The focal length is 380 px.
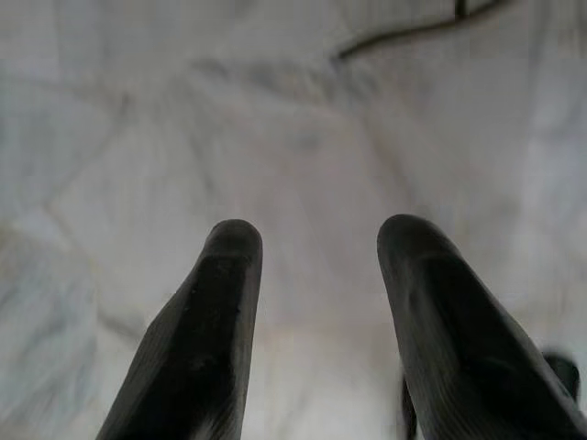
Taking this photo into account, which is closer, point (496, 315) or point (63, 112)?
point (496, 315)

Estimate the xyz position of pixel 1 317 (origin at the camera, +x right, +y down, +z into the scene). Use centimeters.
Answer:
(-61.0, 20.8, 76.7)

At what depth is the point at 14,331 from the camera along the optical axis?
75.3 centimetres

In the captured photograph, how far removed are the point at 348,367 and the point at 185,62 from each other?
724mm

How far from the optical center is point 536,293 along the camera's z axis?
63.5 cm

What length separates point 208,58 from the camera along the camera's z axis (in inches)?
32.74

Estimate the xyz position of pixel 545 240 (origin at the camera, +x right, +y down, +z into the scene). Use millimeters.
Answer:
(441, 41, 650)

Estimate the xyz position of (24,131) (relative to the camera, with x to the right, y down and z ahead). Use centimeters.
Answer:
(-62.5, -19.9, 85.1)

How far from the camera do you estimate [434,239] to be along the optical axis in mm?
88

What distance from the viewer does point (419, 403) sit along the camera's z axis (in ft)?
0.237

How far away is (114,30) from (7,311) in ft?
2.171

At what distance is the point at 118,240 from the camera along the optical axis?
781 millimetres

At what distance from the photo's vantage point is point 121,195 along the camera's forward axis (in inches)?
31.68

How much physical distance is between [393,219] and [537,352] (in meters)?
0.049

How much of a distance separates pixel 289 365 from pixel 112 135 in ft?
2.044

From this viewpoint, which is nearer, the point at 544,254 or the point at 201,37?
the point at 544,254

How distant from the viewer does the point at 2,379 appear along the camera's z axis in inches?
28.68

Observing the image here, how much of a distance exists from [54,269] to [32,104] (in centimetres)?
39.4

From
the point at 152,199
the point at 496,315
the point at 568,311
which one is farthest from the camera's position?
the point at 152,199

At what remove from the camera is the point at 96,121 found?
0.835 metres

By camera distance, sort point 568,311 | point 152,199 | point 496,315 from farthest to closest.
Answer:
point 152,199, point 568,311, point 496,315

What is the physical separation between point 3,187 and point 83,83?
0.299 metres
